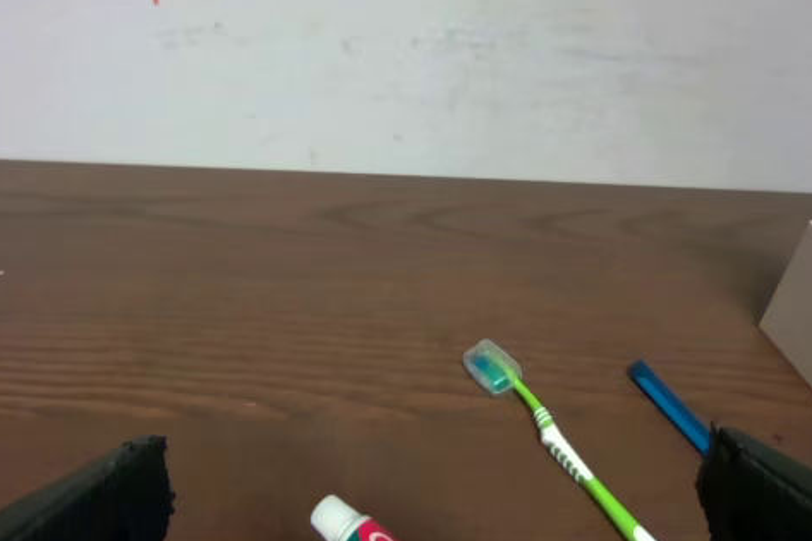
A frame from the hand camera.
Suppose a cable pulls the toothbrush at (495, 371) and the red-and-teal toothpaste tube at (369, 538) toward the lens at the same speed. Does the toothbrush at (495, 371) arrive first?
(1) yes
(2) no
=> (2) no
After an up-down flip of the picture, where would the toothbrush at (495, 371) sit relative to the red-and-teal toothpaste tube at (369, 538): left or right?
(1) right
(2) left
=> (1) right
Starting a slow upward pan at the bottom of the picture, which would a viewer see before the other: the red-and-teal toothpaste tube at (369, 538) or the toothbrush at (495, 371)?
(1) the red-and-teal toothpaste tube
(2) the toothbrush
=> (1) the red-and-teal toothpaste tube
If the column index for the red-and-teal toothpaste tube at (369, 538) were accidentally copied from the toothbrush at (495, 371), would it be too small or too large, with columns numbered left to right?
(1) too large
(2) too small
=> (1) too large
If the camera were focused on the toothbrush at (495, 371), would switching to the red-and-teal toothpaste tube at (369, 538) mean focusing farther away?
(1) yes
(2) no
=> (2) no
